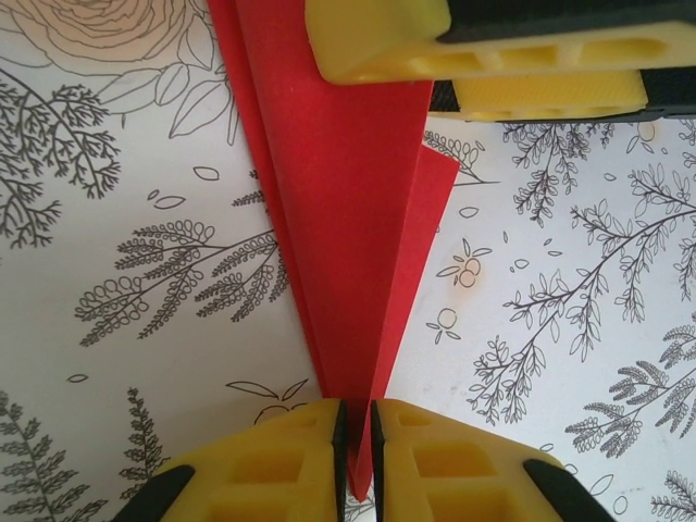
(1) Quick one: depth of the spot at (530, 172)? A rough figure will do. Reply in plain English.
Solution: The camera is separated from the spot at (530, 172) by 13 cm.
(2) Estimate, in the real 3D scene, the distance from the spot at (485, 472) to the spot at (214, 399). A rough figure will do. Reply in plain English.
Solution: The actual distance between the spot at (485, 472) and the spot at (214, 399) is close to 6 cm.
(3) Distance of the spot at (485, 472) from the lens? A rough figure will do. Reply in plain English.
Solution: The camera is separated from the spot at (485, 472) by 7 cm.
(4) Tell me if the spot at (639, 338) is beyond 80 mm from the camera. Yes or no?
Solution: yes
